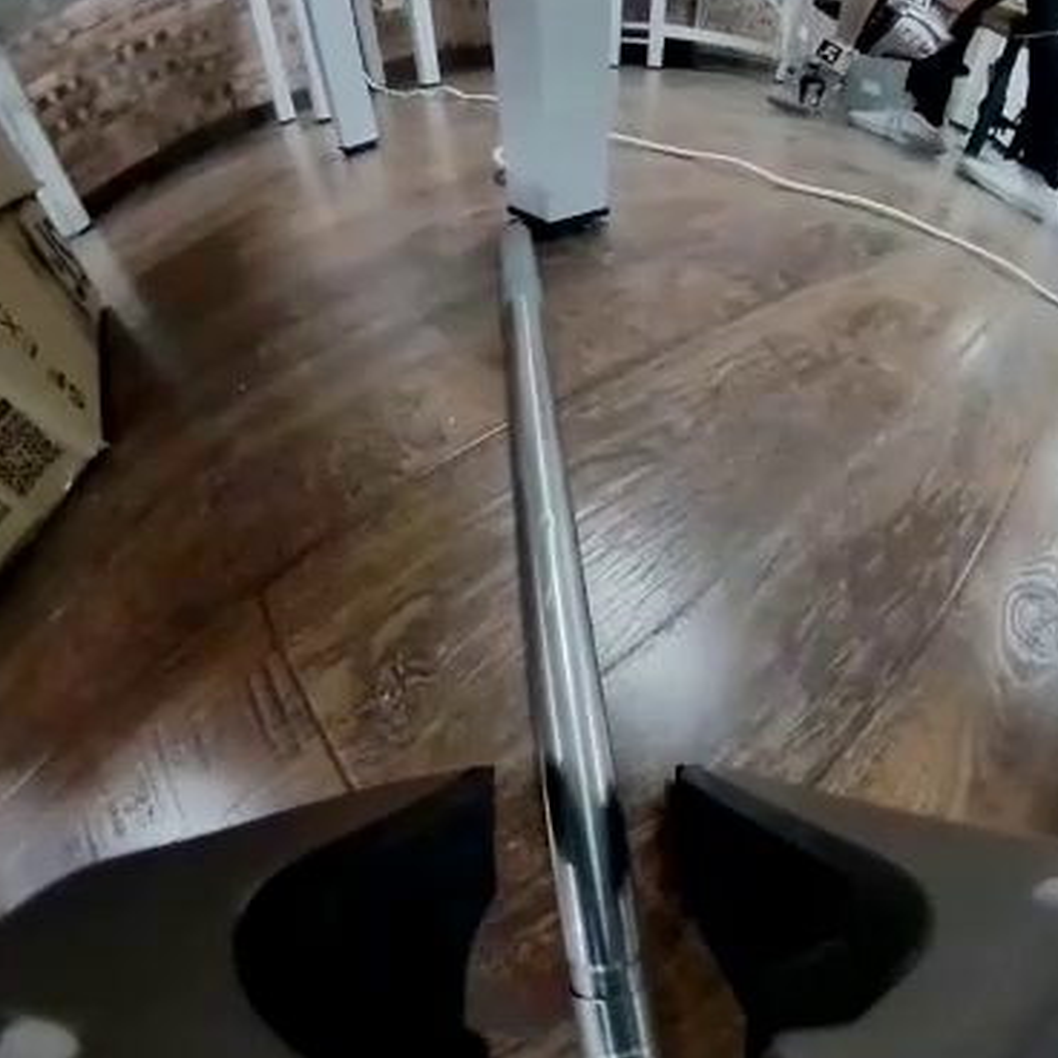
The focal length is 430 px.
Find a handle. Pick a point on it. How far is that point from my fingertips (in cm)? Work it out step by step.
Where the fingertips would meet: at (605, 772), depth ≈ 11.0 cm
Handle: at (539, 507), depth ≈ 14.8 cm
Forward = object depth − fingertip depth = 14.8 − 11.0 = 3.8 cm
Right of the fingertips ≈ -2.1 cm
Down from the fingertips ≈ -7.6 cm
Straight-line distance = √(forward² + right² + down²) = √(3.8² + (-2.1)² + (-7.6)²) = 8.8 cm
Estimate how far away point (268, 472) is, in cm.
15.9
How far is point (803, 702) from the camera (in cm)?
12.1
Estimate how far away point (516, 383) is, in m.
0.175
